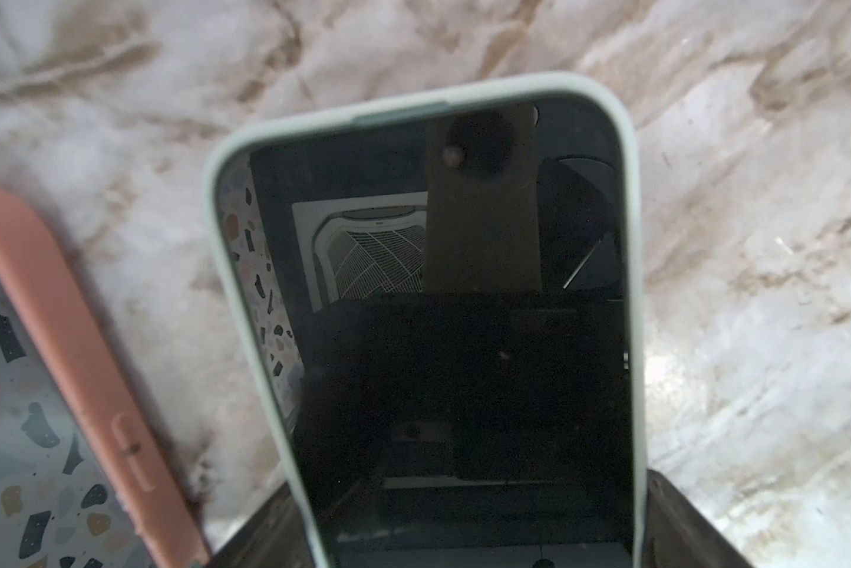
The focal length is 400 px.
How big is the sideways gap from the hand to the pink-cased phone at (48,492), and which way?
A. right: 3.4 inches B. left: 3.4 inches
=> B
